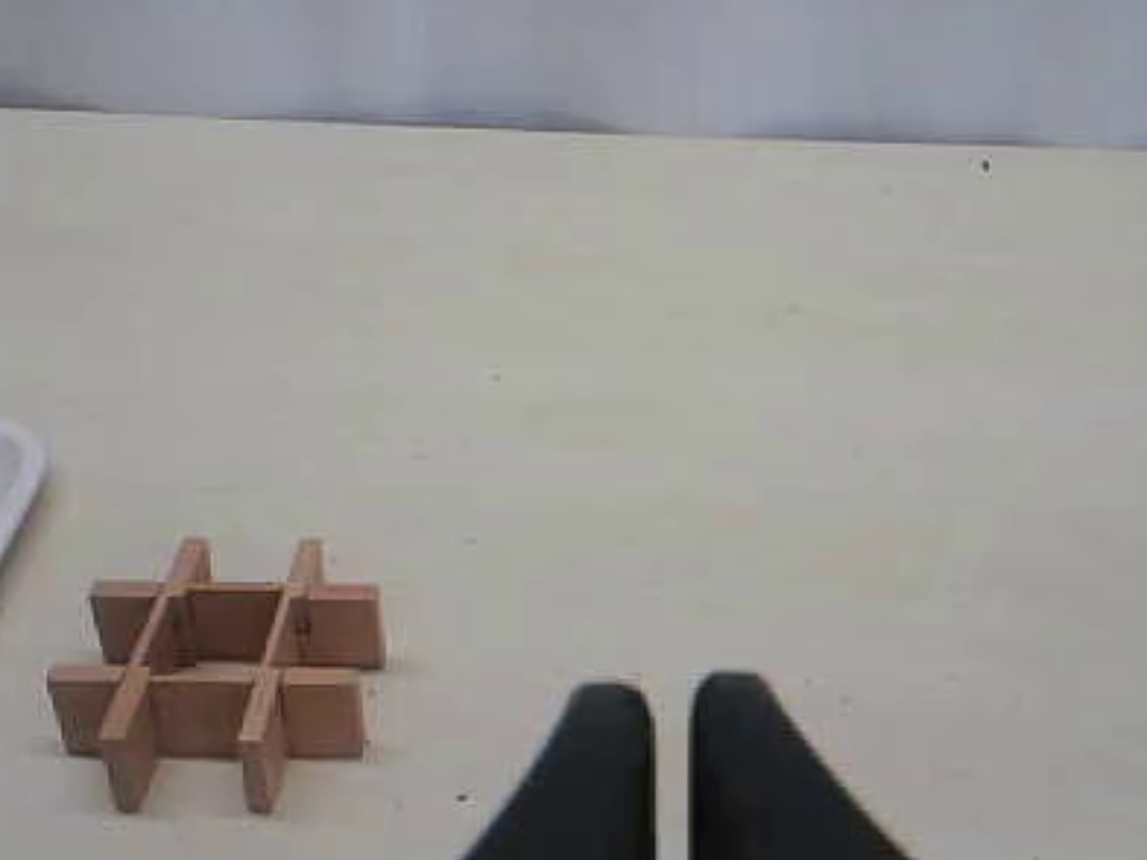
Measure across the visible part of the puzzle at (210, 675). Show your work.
True size ≈ 7.7 cm
Edges: (48, 675), (364, 675)
Apparent size = 364 − 48 = 316 px
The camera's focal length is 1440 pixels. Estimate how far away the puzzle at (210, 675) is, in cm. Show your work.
Distance from the camera = focal length × true size / apparent size = 1440 × 7.7 / 316 = 35.1 cm
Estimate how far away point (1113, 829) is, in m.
0.350
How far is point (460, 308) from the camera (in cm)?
54.6
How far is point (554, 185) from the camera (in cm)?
63.4
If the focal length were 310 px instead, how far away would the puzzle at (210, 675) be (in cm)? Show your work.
Distance from the camera = focal length × true size / apparent size = 310 × 7.7 / 316 = 7.6 cm
